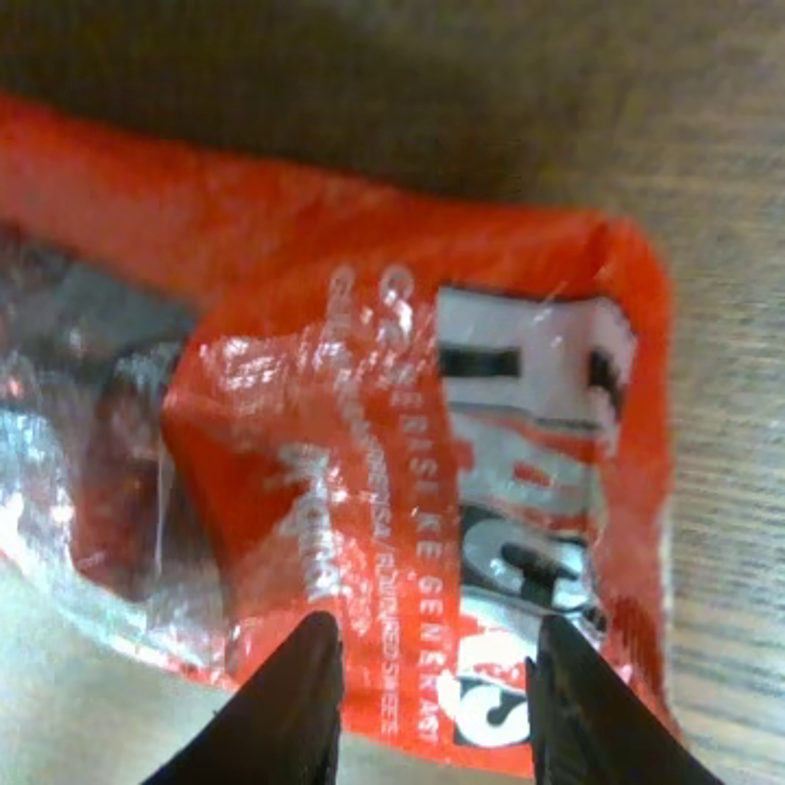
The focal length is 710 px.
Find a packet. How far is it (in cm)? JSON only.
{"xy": [267, 384], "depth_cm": 9.3}
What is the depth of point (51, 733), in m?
0.233
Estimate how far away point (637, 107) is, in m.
0.084
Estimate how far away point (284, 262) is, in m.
0.092
